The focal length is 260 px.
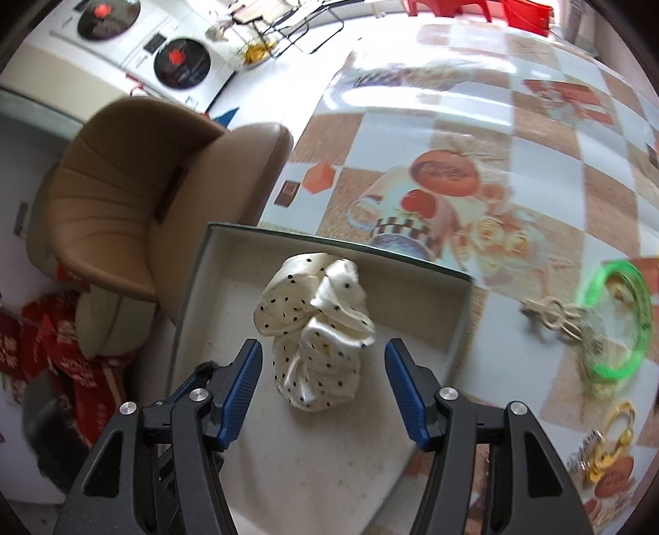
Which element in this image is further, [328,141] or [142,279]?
[142,279]

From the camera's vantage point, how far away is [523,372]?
4.41 inches

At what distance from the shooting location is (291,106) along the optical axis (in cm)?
114.8

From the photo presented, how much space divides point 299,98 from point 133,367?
1961 millimetres

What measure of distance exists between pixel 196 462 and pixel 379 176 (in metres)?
0.199

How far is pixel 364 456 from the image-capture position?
0.136 m

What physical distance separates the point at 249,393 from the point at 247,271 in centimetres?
13.7

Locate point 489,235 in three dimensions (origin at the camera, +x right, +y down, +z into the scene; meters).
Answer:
(0.103, -0.022, 0.141)

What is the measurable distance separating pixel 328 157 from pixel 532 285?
188mm

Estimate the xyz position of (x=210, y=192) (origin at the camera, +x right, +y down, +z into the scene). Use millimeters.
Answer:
(-250, -162, 487)

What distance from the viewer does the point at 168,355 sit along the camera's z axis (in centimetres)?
110.1

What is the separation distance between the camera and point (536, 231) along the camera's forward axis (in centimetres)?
12.6

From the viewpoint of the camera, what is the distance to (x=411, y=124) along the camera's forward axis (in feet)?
0.601

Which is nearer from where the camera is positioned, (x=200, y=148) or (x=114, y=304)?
(x=200, y=148)

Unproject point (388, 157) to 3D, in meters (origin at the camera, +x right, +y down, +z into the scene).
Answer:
(0.047, -0.088, 0.186)

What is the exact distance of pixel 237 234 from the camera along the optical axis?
0.668 ft

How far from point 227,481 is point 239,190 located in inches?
18.10

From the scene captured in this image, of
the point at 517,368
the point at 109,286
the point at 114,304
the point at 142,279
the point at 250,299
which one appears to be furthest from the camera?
the point at 114,304

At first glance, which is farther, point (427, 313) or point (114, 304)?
point (114, 304)

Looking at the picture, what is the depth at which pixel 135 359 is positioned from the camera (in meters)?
1.226

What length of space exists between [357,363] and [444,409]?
0.068 m

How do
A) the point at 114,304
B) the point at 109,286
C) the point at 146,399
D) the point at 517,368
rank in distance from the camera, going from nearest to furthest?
the point at 517,368, the point at 109,286, the point at 114,304, the point at 146,399

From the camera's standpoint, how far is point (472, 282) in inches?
4.36
